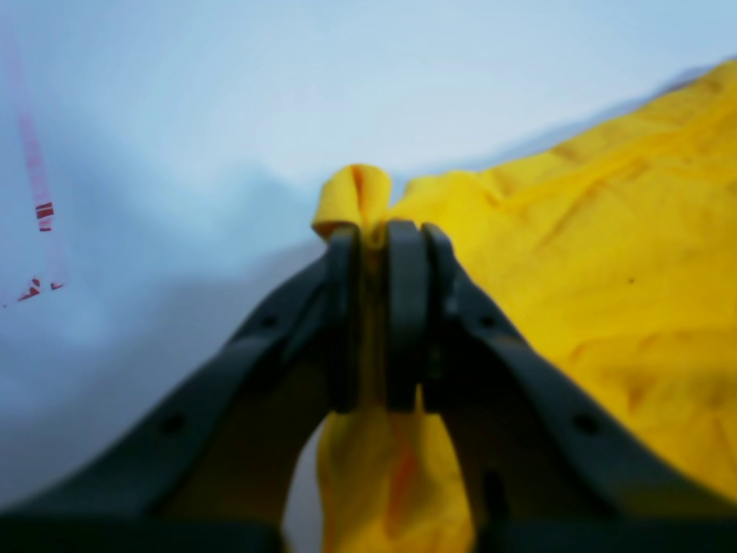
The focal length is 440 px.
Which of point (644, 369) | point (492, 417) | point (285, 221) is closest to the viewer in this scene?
point (492, 417)

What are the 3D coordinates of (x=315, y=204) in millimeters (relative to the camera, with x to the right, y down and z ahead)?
(-23, -31, 194)

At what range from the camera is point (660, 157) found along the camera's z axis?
0.493 feet

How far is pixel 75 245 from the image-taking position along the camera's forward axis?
227mm

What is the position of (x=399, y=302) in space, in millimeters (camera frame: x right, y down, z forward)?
(6, 5, 91)

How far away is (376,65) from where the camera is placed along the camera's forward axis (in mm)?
194

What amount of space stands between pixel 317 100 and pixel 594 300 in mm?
142

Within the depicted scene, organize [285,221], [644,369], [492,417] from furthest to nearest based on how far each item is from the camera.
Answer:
[285,221] → [644,369] → [492,417]

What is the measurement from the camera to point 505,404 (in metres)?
0.071

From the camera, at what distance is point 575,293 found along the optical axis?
146 millimetres

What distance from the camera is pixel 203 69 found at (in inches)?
8.62

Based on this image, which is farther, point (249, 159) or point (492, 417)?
point (249, 159)

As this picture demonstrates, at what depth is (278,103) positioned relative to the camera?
20.5 centimetres

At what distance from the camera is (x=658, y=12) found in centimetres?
16.5

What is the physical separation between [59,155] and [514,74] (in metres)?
0.229

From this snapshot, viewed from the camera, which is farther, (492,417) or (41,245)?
(41,245)

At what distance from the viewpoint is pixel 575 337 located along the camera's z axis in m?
0.146

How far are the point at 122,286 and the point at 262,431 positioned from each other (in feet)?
0.568

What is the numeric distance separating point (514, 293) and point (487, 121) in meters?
0.075

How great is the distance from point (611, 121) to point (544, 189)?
1.45 inches

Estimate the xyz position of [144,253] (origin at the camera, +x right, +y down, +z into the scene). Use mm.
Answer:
(-106, -11, 214)

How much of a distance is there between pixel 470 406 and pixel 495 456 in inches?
0.42
